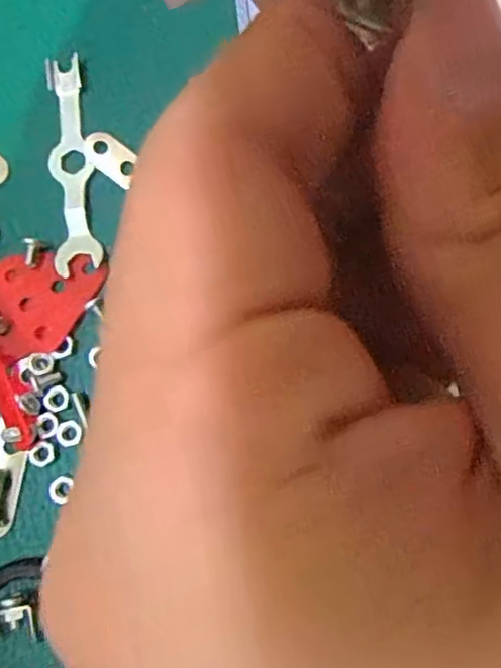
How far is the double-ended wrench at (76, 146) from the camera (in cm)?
17.8
